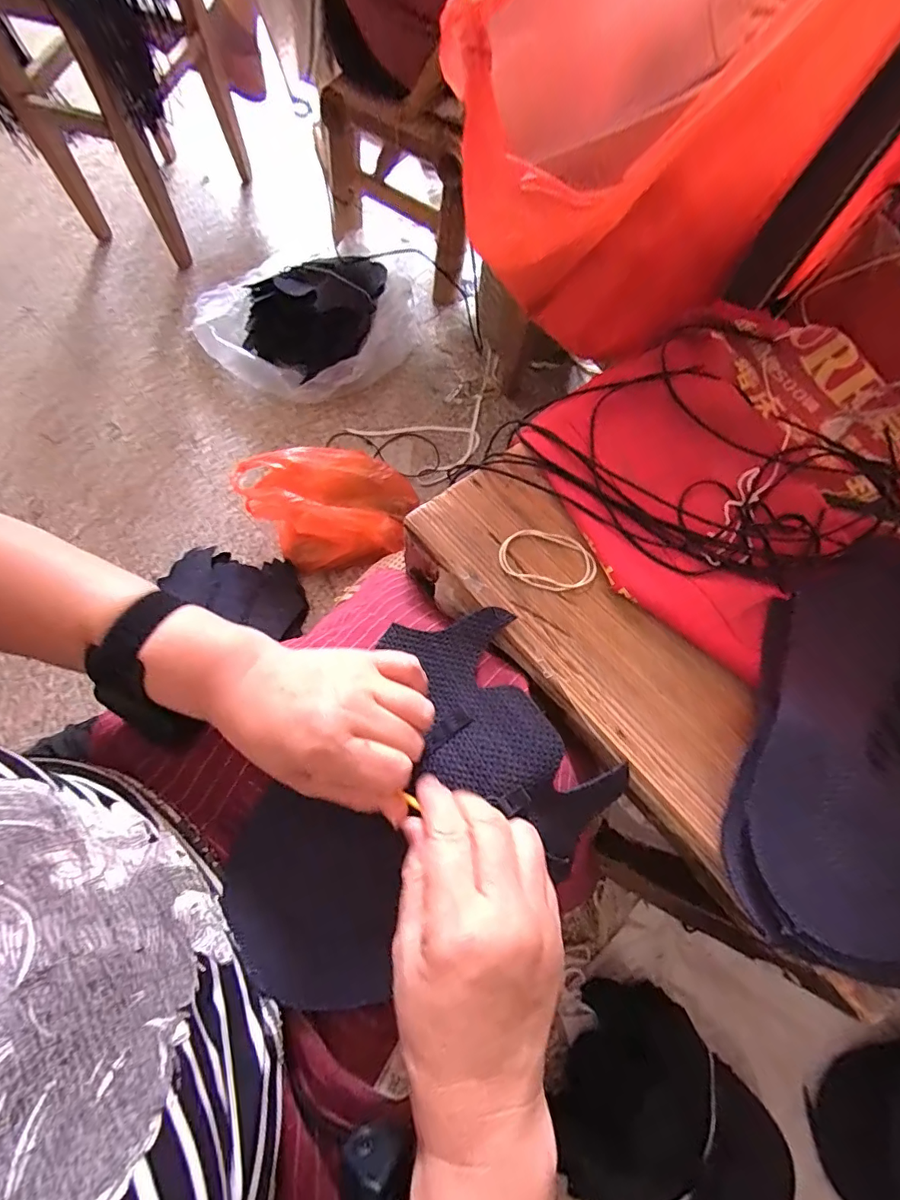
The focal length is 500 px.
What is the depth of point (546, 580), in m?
0.368
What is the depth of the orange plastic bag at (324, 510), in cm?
82.6
